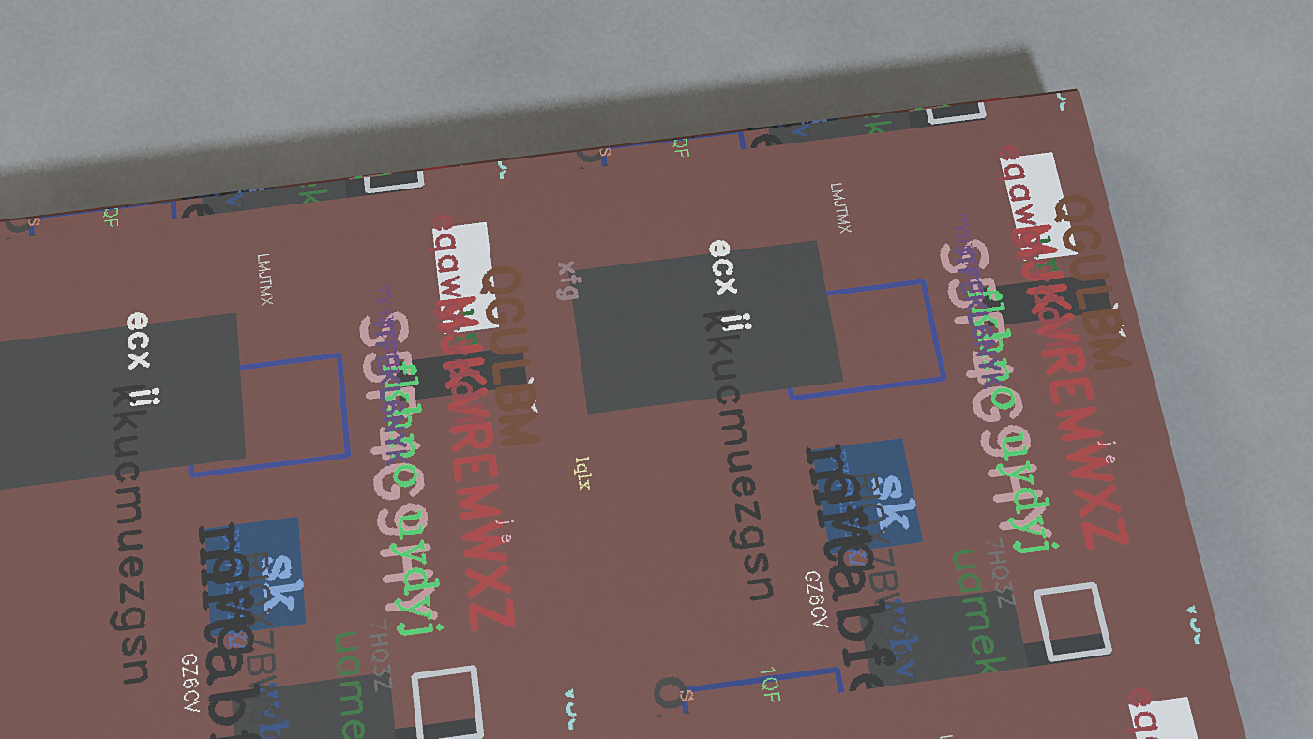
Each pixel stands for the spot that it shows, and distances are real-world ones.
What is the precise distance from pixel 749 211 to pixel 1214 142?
0.254 ft

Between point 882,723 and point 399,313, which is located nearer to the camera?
point 882,723

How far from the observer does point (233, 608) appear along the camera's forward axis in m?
0.303

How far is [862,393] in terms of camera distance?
316 mm

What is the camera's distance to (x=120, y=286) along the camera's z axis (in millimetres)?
324

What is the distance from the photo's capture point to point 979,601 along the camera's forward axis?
302 mm

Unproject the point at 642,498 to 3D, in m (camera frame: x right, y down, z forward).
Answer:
(-0.002, 0.018, 0.309)

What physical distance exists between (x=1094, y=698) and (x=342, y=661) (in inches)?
3.93

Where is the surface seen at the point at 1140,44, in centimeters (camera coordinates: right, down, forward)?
(7.7, -5.2, 35.7)

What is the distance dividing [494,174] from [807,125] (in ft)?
0.154

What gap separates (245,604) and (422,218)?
6.3 centimetres

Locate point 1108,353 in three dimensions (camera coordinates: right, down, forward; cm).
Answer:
(6.4, -0.2, 31.8)

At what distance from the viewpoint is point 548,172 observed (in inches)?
13.05

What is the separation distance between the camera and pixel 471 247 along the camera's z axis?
0.326m

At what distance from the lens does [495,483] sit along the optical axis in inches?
12.21

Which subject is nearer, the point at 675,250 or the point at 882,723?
the point at 882,723

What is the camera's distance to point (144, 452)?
1.025 feet

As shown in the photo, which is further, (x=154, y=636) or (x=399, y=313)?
(x=399, y=313)

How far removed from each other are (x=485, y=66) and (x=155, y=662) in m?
0.112

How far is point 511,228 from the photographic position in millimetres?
327

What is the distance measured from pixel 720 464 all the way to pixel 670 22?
0.277 feet
